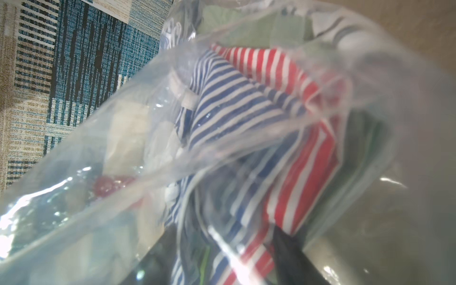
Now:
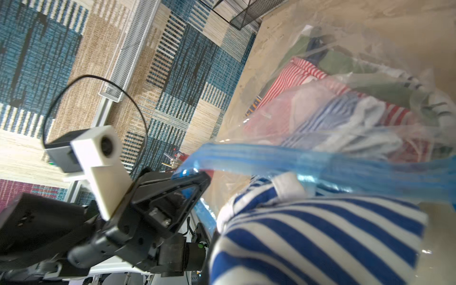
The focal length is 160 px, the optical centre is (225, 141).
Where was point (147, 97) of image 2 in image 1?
[27, 109]
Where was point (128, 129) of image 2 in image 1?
[8, 157]
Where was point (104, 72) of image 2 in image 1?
out of view
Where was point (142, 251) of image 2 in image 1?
moved
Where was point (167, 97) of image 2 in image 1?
[62, 103]
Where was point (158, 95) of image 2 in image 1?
[44, 103]
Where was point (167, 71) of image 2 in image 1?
[49, 67]
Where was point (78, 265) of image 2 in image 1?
moved
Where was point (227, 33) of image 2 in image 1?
[134, 3]
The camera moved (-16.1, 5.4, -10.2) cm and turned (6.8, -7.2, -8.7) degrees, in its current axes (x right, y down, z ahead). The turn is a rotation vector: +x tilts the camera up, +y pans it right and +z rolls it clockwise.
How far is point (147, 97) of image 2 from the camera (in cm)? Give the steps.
Match in image 1: (27, 109)
Lens distortion: small
With the camera's turn undone = (27, 109) rotated by (-6.8, 7.2, 8.7) degrees = (79, 107)
Disparity in x = 79 − 147 = -68 px
Pixels from centre = 79 − 225 = -146 px
Depth = (focal length × move right − pixels from centre × move ahead) ÷ disparity = (160 × (-16.1) − (-146) × (-10.2)) ÷ (-68) = (-2576 − 1489.2) ÷ (-68) = -4065.2 ÷ (-68) = 59.8 cm
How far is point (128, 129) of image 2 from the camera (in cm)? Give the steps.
Match in image 1: (8, 157)
Lens distortion: small
With the camera's turn undone = (8, 157) rotated by (-6.8, 7.2, 8.7) degrees = (55, 145)
Disparity in x = 55 − 128 = -73 px
Pixels from centre = 55 − 225 = -170 px
Depth = (focal length × move right − pixels from centre × move ahead) ÷ disparity = (160 × (-16.1) − (-170) × (-10.2)) ÷ (-73) = (-2576 − 1734) ÷ (-73) = -4310 ÷ (-73) = 59.0 cm
